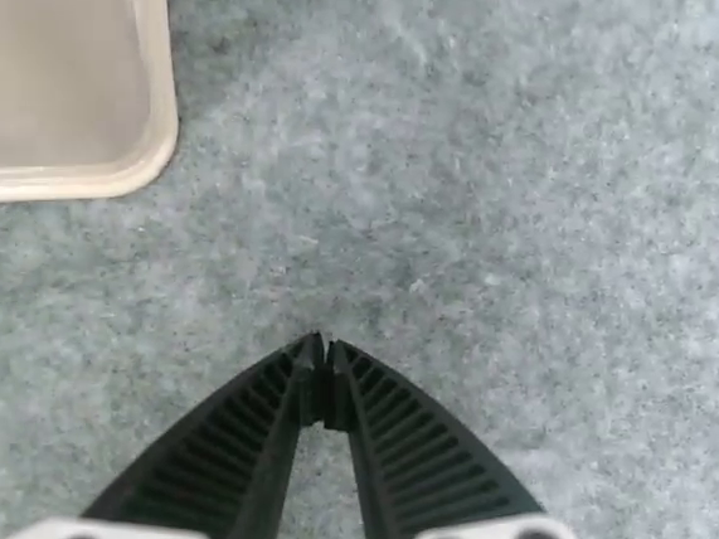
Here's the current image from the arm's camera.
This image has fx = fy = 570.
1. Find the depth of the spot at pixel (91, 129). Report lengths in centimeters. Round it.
11
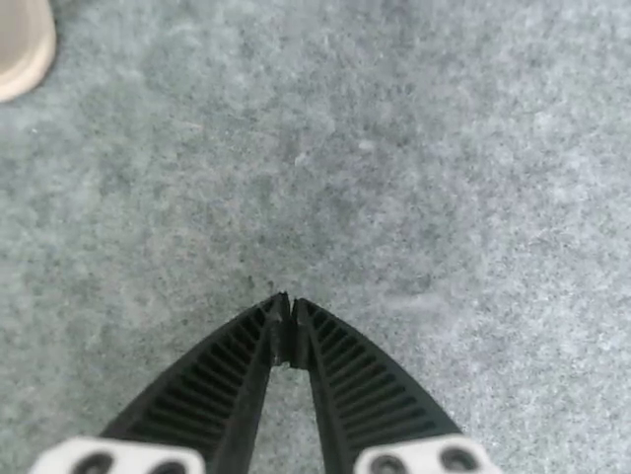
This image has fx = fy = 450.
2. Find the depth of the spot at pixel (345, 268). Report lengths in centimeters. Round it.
14
